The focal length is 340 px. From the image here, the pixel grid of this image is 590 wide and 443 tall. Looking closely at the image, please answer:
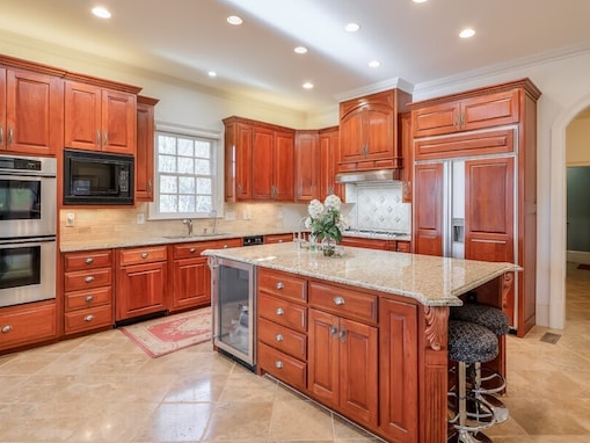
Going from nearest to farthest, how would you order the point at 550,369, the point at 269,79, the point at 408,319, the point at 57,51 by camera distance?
the point at 408,319, the point at 550,369, the point at 57,51, the point at 269,79

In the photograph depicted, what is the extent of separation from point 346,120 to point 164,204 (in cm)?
288

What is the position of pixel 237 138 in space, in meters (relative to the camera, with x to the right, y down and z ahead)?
(-0.84, -1.23, 5.18)

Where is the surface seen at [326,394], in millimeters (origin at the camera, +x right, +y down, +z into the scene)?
(206, 1100, 2180)

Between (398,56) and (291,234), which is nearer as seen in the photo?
(398,56)

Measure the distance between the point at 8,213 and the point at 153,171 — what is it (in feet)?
5.28

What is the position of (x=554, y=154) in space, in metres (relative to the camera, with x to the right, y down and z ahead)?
(2.85, -0.73, 3.57)

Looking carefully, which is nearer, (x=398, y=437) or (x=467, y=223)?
(x=398, y=437)

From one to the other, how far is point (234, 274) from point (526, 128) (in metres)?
3.23

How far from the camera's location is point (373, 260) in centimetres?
264

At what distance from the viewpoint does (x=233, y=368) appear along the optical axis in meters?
2.93

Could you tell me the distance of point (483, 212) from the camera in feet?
11.7

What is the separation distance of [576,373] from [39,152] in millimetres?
5056

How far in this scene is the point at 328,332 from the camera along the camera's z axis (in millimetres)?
2159

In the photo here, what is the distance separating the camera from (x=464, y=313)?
209 centimetres

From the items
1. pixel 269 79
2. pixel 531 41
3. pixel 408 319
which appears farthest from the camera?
pixel 269 79

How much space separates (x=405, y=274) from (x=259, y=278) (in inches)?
45.5

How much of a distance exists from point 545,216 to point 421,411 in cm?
309

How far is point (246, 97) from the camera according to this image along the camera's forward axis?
555 cm

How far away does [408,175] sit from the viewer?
457 cm

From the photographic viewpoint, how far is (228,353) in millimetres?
3099

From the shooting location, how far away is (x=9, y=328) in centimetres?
325

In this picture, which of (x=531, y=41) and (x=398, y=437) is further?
(x=531, y=41)
